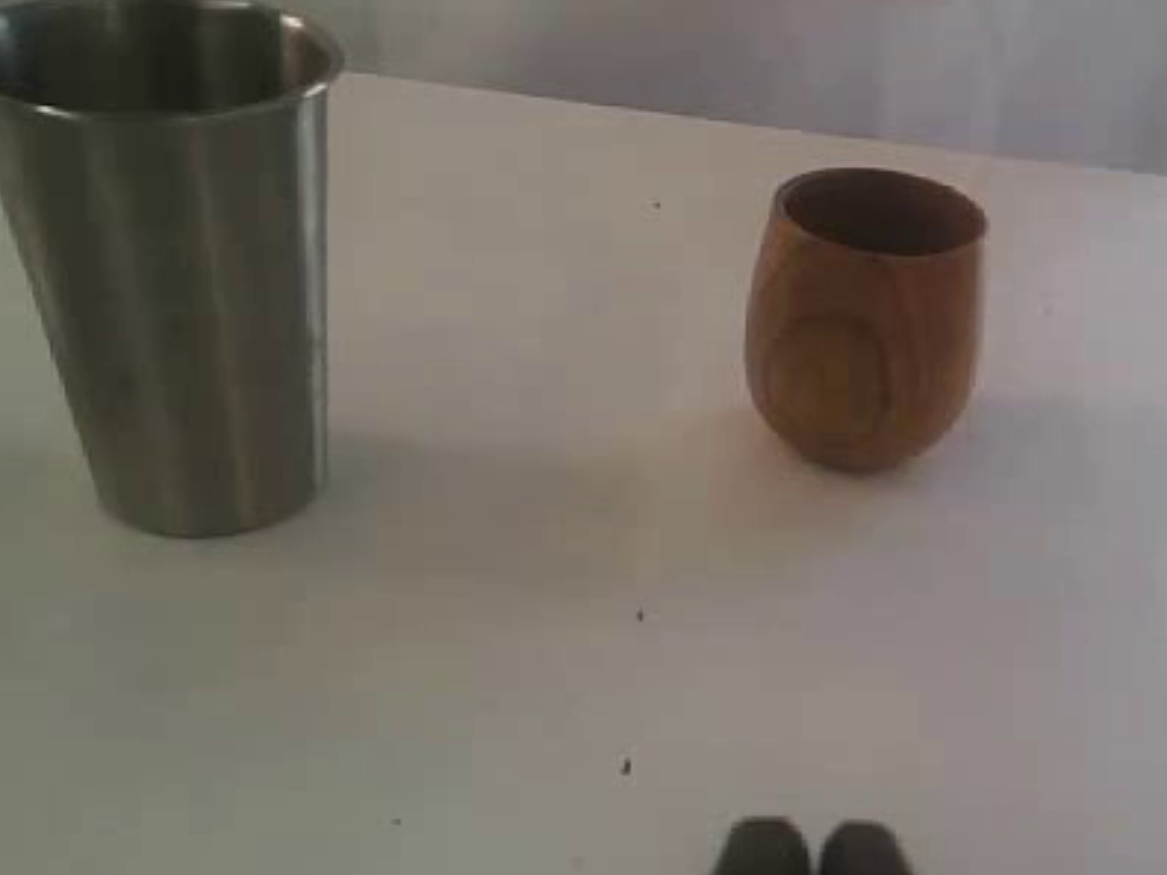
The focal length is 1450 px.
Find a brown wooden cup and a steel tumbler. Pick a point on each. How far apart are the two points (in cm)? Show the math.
Brown wooden cup: at (864, 322), depth ≈ 41.7 cm
Steel tumbler: at (154, 266), depth ≈ 33.6 cm
Gap across the image ≈ 16.7 cm
Depth gap = 41.7 - 33.6 = 8.1 cm
Straight-line distance = √(gap across the image² + depth gap²) = √(16.7² + 8.1²) = 18.6 cm
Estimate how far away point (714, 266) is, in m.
0.588
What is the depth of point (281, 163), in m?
0.338
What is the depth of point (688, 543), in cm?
42.5
